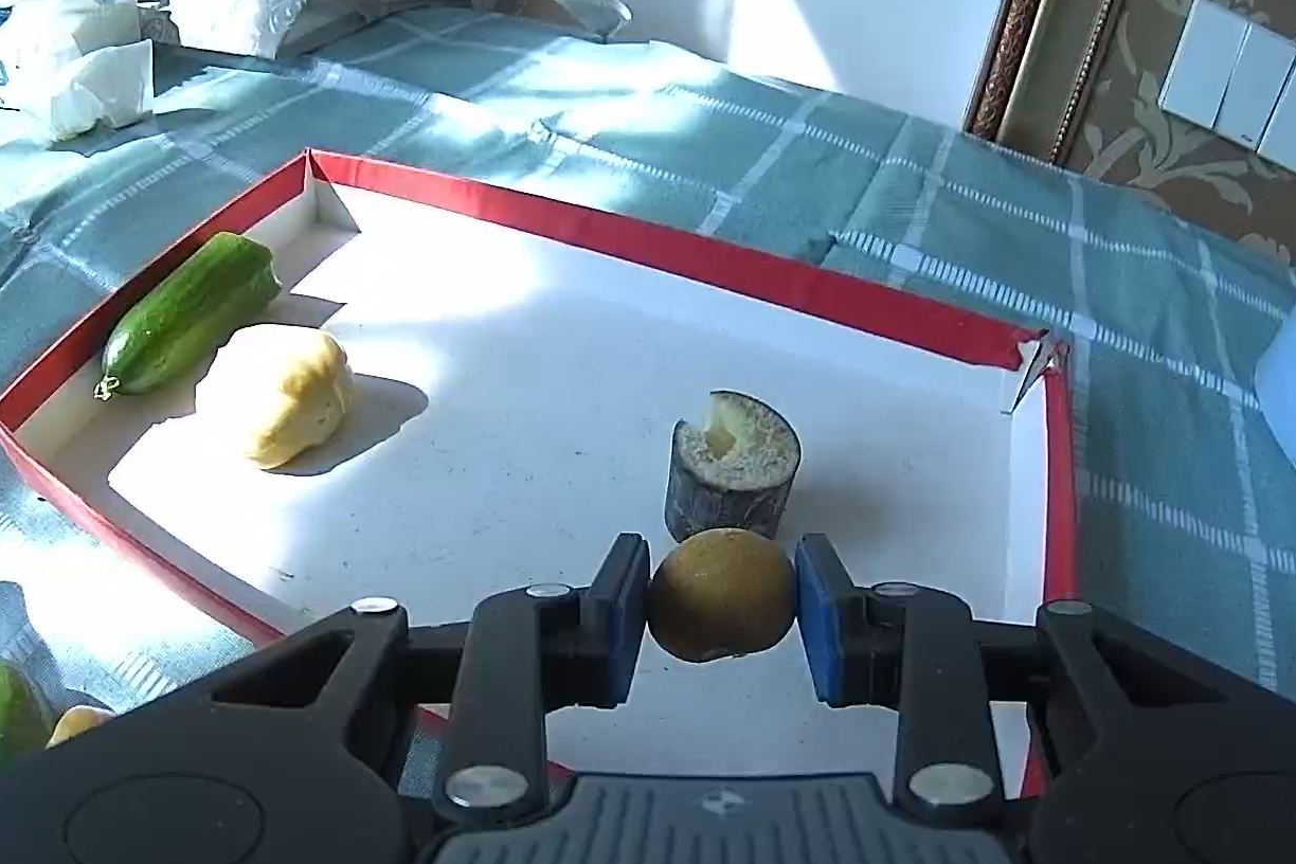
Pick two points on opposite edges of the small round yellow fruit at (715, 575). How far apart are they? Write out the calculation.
Physical size ~ 2.2 cm
Opposite edges: (708, 531), (730, 655)
Size in pixels = sqrt((730 - 708)**2 + (655 - 531)**2) = 126 px
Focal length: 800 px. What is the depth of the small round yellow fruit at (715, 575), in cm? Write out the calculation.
Depth = focal length * physical size / size in pixels = 800 * 2.2 / 126 = 14.0 cm
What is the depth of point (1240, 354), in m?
0.359
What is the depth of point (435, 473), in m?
0.228
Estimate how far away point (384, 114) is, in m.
0.402
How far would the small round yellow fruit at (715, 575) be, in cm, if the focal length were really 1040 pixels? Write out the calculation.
Depth = focal length * physical size / size in pixels = 1040 * 2.2 / 126 = 18.2 cm
